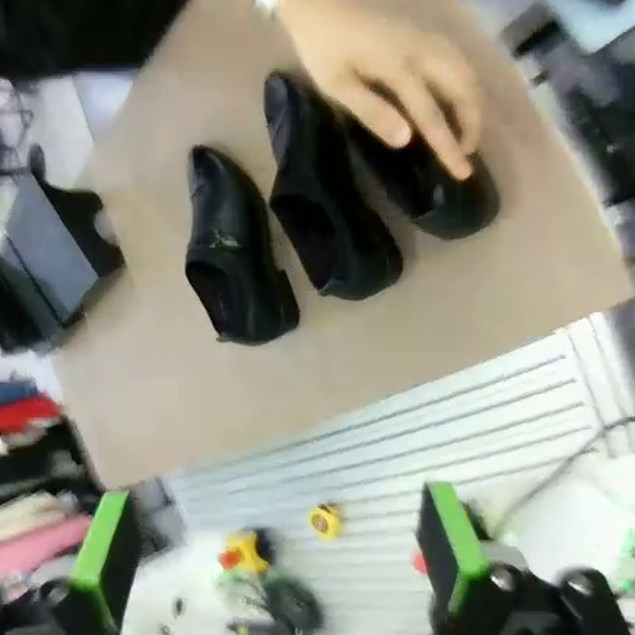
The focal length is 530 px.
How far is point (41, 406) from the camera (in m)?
2.00
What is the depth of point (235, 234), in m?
0.60
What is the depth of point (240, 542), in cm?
100.9
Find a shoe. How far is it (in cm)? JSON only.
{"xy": [349, 254], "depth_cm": 46.9}
